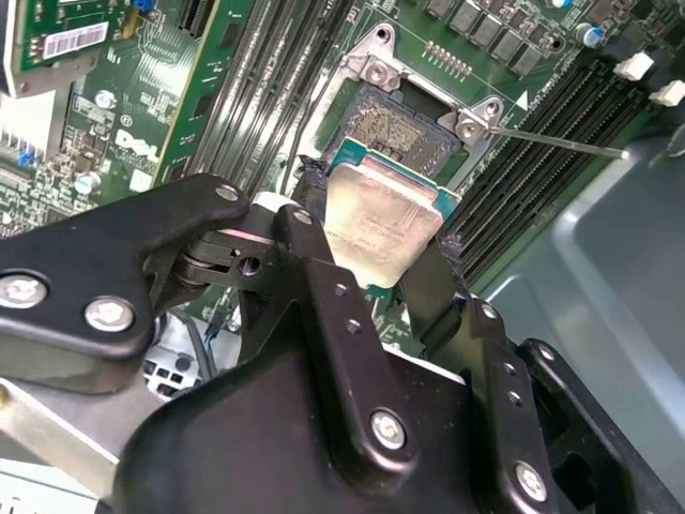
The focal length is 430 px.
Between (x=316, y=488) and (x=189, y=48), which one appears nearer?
(x=316, y=488)

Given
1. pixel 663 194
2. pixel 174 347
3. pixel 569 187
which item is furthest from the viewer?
pixel 174 347

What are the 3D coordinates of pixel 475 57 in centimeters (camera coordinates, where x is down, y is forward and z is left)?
(-8.0, 17.1, -5.5)

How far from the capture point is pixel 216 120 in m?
0.186

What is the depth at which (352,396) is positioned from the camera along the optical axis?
6.4cm

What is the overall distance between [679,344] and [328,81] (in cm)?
16.0

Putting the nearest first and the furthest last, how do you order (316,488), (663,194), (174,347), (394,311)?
(316,488) → (663,194) → (394,311) → (174,347)

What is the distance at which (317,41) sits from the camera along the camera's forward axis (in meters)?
0.169

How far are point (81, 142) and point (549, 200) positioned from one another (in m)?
0.223

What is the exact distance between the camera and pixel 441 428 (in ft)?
0.252

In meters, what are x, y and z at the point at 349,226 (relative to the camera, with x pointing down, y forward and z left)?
(-0.010, 0.143, -0.003)

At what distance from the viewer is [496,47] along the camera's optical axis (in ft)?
0.536

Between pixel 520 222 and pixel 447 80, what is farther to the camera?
pixel 520 222

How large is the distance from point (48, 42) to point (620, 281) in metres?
0.212

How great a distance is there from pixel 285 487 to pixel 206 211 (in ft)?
0.198

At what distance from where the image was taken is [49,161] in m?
0.205

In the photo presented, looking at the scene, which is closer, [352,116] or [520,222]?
[352,116]

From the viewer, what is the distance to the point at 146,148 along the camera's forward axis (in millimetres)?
200

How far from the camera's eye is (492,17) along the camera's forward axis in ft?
0.518

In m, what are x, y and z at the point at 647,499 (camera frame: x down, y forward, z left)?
(0.047, 0.080, -0.058)

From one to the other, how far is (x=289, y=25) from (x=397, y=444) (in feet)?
0.526

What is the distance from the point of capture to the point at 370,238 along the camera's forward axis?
0.145 metres

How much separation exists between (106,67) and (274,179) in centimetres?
8.5
